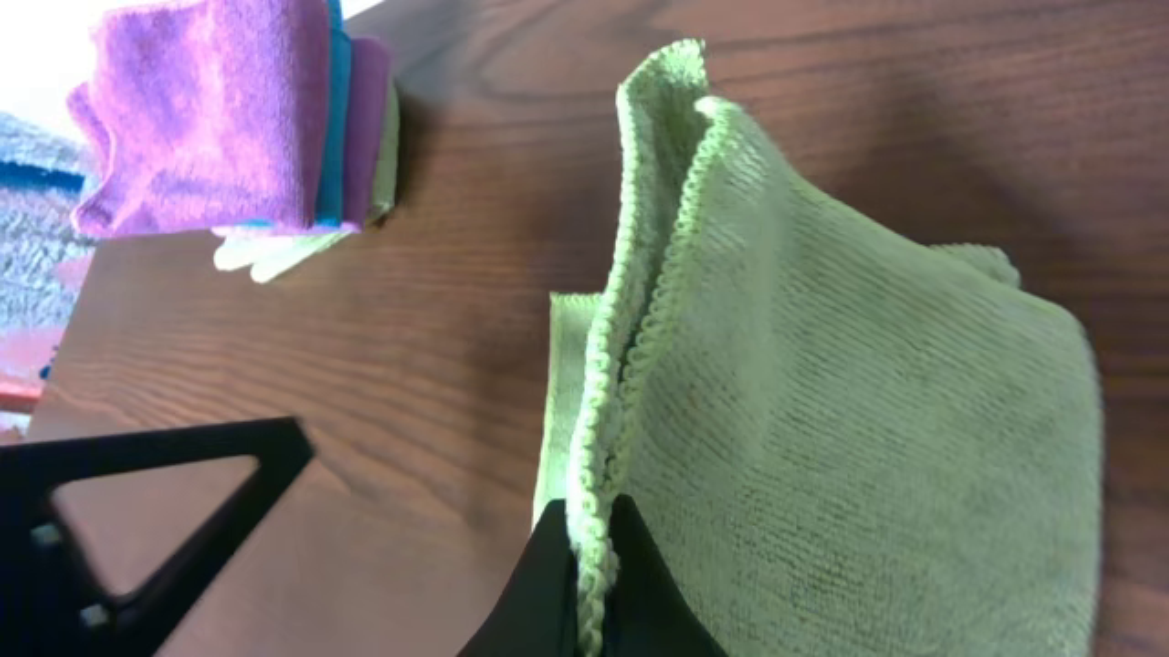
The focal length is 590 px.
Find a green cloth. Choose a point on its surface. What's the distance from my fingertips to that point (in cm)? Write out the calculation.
Where the fingertips would meet: at (577, 543), depth: about 9.5 cm
Green cloth: at (859, 365), depth: about 15.1 cm
Forward = object depth - fingertip depth = 15.1 - 9.5 = 5.6 cm
Right of the fingertips: about 7.2 cm
Down from the fingertips: about -2.5 cm
Distance = sqrt(forward^2 + right^2 + down^2) = sqrt(5.6^2 + 7.2^2 + (-2.5)^2) = 9.5 cm
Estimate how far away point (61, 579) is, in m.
0.133
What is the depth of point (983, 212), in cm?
18.2
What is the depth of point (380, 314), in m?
0.339
